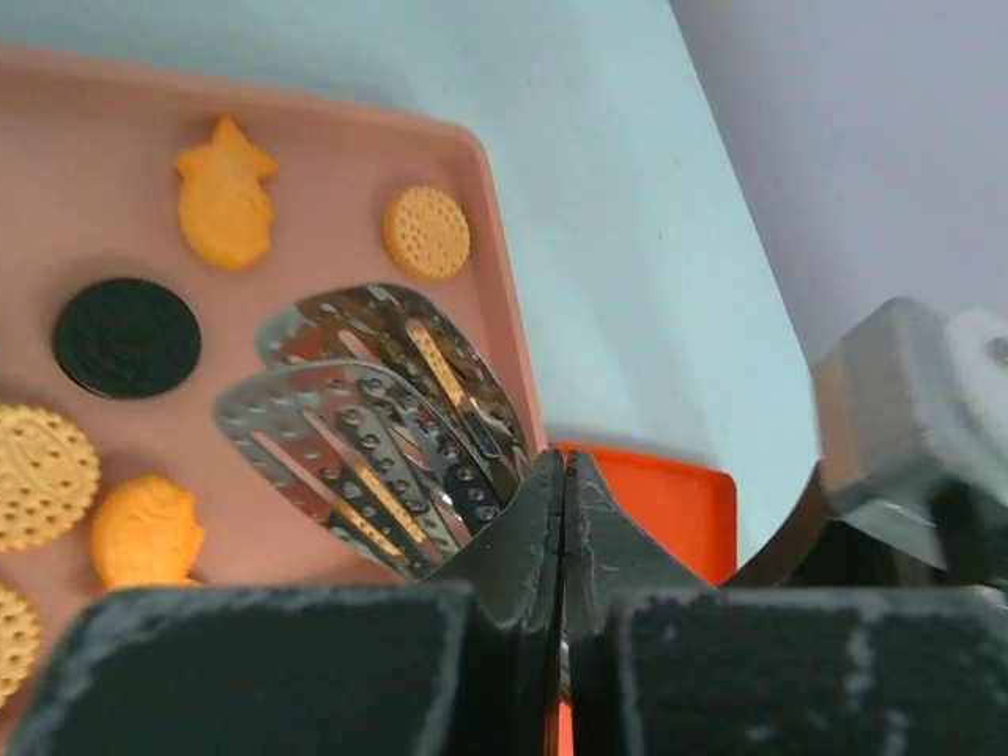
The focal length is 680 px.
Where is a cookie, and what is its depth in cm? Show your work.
Pixel: (5, 468)
Opposite edges: (4, 405), (4, 552)
Apparent span = 552 − 405 = 147 px
Actual span ≈ 4.7 cm
Depth = focal length × actual span ÷ apparent span = 680 × 4.7 ÷ 147 = 21.7 cm
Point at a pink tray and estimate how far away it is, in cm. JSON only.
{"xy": [46, 134], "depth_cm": 24.3}
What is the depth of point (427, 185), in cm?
35.1
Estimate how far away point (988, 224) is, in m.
0.567
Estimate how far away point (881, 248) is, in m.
0.631
